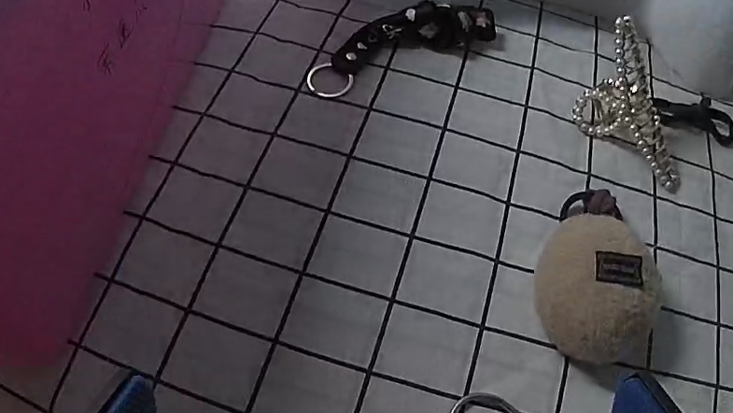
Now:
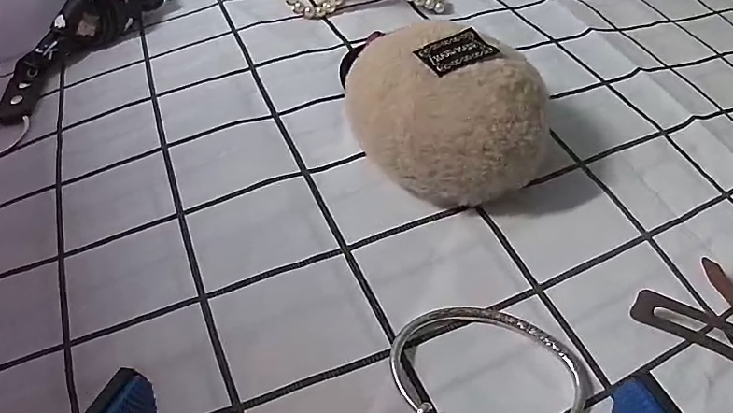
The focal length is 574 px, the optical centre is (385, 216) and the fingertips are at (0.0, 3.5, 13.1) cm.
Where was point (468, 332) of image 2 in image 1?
out of view
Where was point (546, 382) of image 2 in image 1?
out of view
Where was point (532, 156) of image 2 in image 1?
[612, 355]
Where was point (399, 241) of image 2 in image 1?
[511, 343]
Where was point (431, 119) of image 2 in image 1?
[573, 301]
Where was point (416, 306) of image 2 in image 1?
[490, 386]
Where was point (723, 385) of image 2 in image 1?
out of view
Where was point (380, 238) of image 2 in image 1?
[503, 334]
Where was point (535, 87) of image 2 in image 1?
[644, 321]
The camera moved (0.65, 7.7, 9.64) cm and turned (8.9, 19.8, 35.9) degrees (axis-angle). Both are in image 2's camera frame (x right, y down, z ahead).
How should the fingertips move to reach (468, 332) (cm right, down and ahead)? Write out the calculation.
Match in image 1: out of view, so can't triangulate
Depth by eye ~ 16.0 cm
Right of the camera = (x - centre x) * depth / focal length = (468 - 385) * 16.0 / 574 = 2.3 cm
Down from the camera = (y - centre y) * depth / focal length = (332 - 216) * 16.0 / 574 = 3.2 cm
Offset = (right, down, depth) - fingertips = (2.3, 3.2, 16.0) - (0.0, 3.5, 13.1) = (2.3, -0.3, 2.9) cm
Between the fingers? no
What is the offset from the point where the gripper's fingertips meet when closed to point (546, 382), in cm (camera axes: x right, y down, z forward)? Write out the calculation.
Match in image 1: out of view, so can't triangulate
Depth by eye ~ 14.8 cm
Right of the camera ~ 4.4 cm
Down from the camera ~ 4.6 cm
Offset = (right, down, depth) - fingertips = (4.4, 4.6, 14.8) - (0.0, 3.5, 13.1) = (4.4, 1.1, 1.7) cm
Between the fingers? maybe
